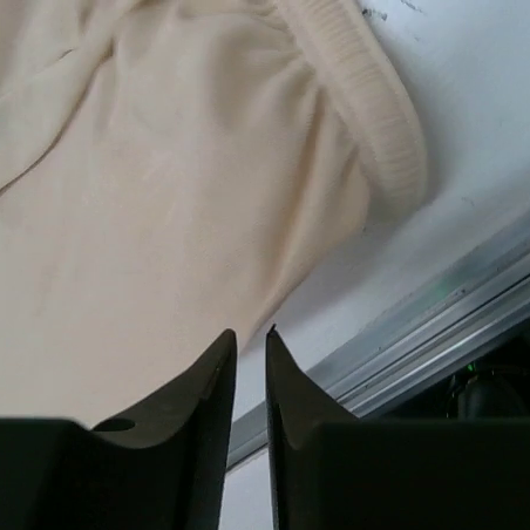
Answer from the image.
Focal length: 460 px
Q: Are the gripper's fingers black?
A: Yes, the gripper's fingers are black.
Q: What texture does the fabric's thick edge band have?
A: The band has a ribbed, gathered texture.
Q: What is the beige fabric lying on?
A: It is lying on a white surface.
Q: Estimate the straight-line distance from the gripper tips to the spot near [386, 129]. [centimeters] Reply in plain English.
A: The spot near [386, 129] is located 14.4 cm from the end effector's fingertips.
